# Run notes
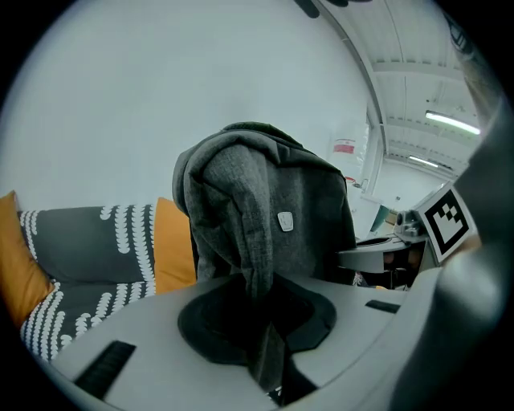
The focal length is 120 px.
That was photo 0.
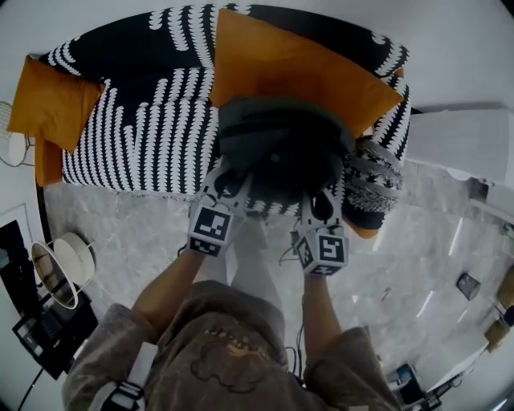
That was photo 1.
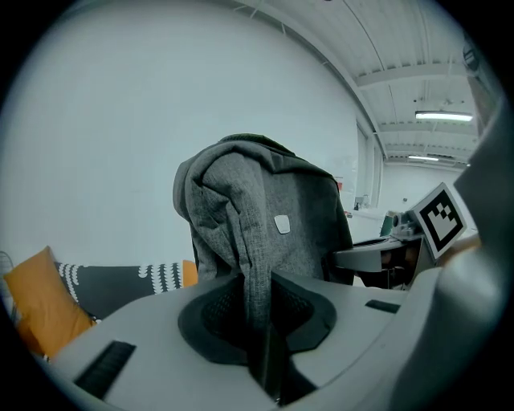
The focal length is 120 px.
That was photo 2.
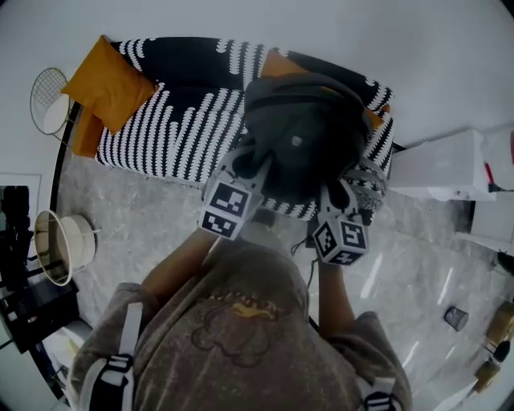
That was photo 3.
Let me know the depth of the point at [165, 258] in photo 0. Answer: 12.1 inches.
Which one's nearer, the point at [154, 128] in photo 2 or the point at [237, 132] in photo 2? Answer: The point at [154, 128] in photo 2 is closer.
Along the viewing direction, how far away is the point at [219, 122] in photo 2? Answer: 20.7 inches or so.
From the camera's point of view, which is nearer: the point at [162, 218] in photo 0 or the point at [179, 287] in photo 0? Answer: The point at [179, 287] in photo 0 is closer.
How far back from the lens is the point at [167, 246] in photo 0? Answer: Around 12.6 inches.
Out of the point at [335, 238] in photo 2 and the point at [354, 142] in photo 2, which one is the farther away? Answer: Farther: the point at [354, 142] in photo 2
